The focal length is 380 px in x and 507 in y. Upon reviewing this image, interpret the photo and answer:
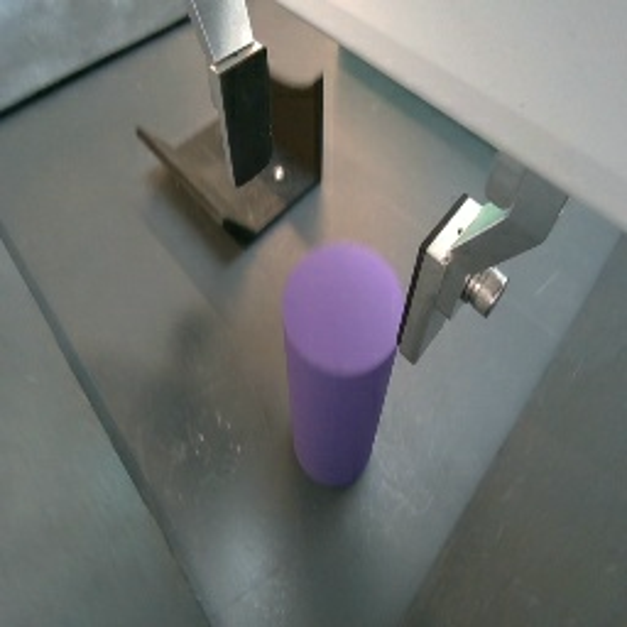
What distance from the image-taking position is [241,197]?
323mm

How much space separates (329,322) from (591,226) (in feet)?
0.920

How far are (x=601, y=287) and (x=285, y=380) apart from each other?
22.2cm

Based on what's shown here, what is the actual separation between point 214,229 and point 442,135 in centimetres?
22.7

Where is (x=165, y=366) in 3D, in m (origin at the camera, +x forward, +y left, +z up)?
(0.259, 0.096, -0.027)

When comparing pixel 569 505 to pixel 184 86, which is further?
pixel 184 86

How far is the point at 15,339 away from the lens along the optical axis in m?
0.238

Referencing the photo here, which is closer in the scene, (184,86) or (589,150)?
(589,150)

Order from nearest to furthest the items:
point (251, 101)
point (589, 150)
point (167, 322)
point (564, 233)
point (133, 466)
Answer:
point (589, 150) → point (251, 101) → point (133, 466) → point (167, 322) → point (564, 233)

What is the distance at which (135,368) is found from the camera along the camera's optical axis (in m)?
0.258

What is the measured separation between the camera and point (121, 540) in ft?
0.614

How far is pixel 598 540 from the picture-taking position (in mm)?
154

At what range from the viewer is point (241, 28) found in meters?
0.133

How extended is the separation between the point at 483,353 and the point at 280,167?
0.196m

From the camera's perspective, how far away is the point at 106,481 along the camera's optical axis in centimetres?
20.4

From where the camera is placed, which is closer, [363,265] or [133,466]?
[363,265]

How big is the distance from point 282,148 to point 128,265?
6.06 inches

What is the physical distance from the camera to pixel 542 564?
0.527ft

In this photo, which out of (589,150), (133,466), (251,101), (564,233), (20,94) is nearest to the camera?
(589,150)

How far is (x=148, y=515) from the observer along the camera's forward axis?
204 millimetres

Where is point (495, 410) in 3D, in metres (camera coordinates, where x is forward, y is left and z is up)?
(0.240, -0.120, -0.046)

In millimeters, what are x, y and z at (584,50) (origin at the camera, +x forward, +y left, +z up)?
(57, -42, 30)

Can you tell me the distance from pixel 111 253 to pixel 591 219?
394 millimetres
